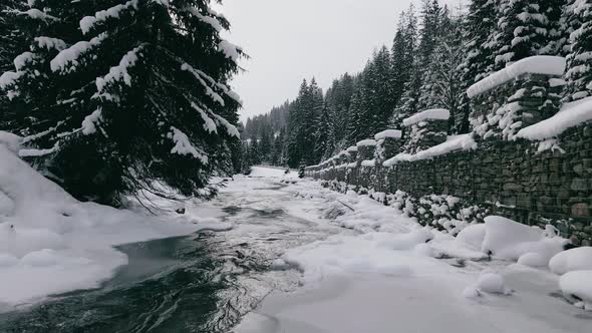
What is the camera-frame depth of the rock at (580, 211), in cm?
445.3
